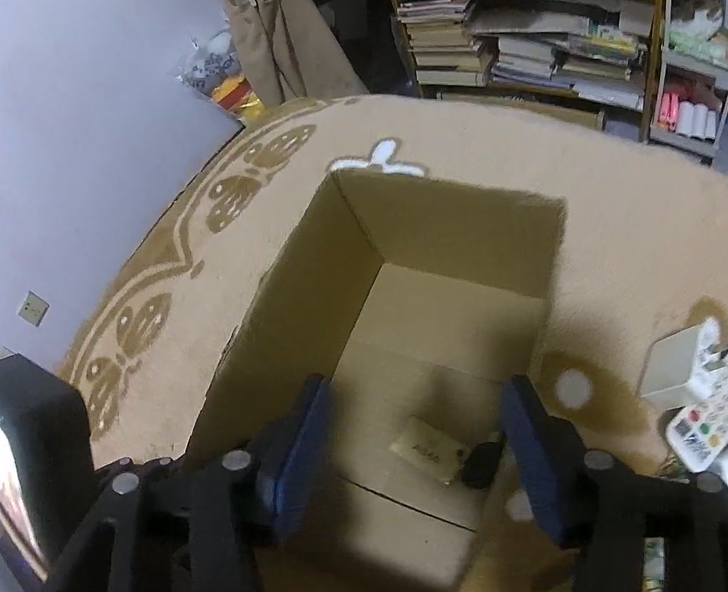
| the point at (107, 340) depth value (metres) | 0.422 |
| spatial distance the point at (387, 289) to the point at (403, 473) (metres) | 0.135 |
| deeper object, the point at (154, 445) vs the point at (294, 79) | point at (294, 79) |
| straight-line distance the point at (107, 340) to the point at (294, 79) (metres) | 0.908 |
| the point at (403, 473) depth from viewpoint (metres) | 0.236 |
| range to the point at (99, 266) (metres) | 1.040 |
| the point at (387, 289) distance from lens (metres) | 0.300 |
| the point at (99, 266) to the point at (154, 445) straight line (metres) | 0.992 |
